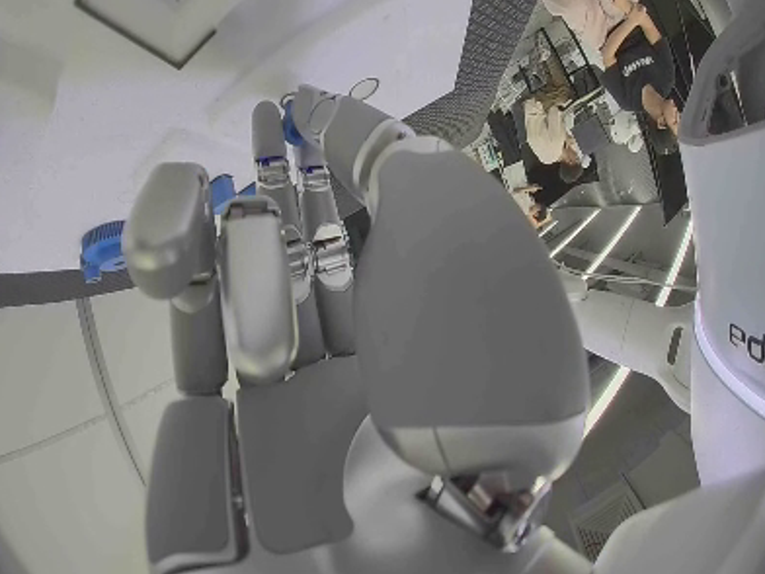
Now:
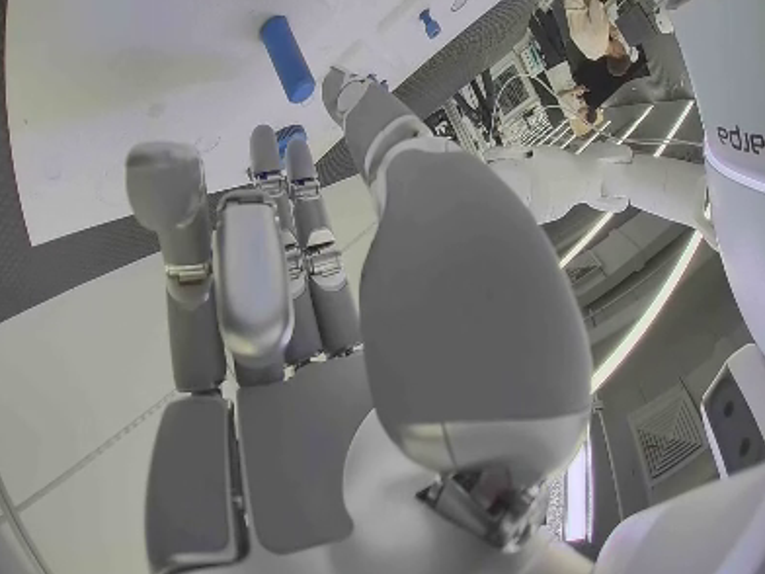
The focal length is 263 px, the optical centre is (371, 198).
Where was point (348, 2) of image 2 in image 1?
[179, 106]
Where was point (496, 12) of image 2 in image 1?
[437, 119]
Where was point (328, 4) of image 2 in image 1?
[147, 109]
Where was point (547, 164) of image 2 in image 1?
hidden
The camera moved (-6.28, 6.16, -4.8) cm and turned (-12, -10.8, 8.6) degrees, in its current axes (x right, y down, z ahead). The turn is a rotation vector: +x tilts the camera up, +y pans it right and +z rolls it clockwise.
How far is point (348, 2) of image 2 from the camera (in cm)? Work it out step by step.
In image 1: (179, 106)
Lens distortion: too large to triangulate
Depth ~ 16.0 cm
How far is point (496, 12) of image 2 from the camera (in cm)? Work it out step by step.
In image 1: (437, 119)
Lens distortion: too large to triangulate
Depth ~ 33.6 cm
